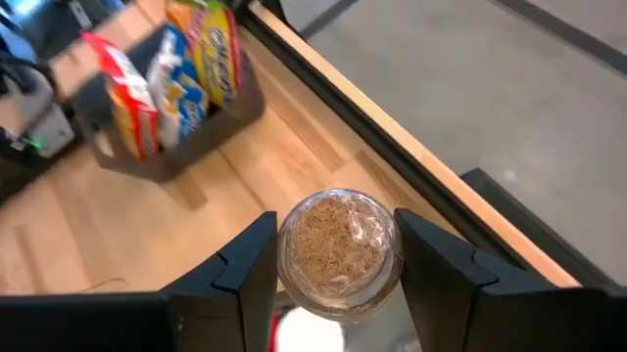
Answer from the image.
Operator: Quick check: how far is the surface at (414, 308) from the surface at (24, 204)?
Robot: Just about 55.5 cm.
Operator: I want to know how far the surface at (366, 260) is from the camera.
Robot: It's 8.9 cm away.
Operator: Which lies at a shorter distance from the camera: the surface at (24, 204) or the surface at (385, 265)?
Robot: Going with the surface at (385, 265).
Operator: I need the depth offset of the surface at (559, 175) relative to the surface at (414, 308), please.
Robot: Just about 101.4 cm.
